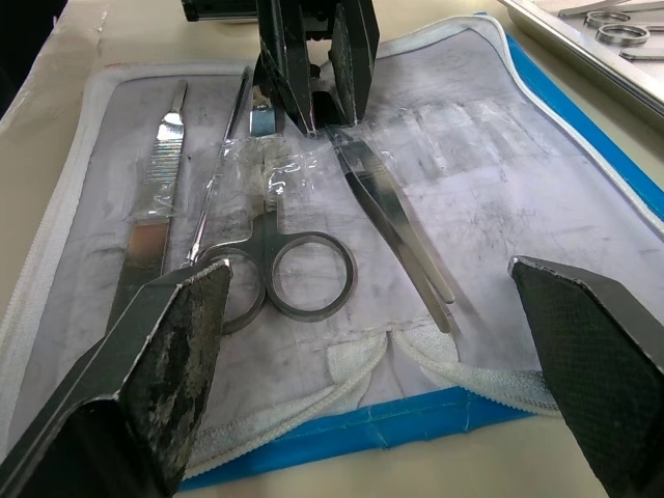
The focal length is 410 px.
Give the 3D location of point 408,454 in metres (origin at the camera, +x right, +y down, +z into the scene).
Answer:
(0.015, 0.042, 0.080)

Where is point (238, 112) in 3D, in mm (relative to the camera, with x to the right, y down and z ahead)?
(-36, -52, 157)

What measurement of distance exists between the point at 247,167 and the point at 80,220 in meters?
0.054

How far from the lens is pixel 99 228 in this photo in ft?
0.390

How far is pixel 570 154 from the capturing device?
13.2 cm

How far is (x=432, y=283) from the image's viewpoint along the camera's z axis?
0.342 feet

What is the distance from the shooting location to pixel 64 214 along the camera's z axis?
0.126 m

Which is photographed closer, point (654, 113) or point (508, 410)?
point (508, 410)

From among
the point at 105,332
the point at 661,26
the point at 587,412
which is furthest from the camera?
the point at 661,26

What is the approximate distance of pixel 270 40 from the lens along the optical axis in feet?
0.472

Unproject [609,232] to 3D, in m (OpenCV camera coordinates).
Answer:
(0.077, -0.004, 0.111)

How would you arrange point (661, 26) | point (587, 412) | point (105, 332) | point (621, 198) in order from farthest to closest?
point (661, 26) > point (621, 198) > point (105, 332) > point (587, 412)

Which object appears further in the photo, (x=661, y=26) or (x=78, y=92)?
(x=661, y=26)

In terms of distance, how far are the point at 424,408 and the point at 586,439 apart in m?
0.030

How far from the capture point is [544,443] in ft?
0.259

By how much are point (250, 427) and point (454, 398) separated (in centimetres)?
4.3

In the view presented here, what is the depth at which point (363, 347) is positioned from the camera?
9.4cm

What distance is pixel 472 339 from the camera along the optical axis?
0.093 m

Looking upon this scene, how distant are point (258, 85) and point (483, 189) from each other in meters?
0.095

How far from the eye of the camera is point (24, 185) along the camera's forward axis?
0.455ft

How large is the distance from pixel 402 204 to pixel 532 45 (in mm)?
147

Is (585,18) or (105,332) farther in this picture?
(585,18)

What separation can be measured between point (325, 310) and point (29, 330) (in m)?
0.073
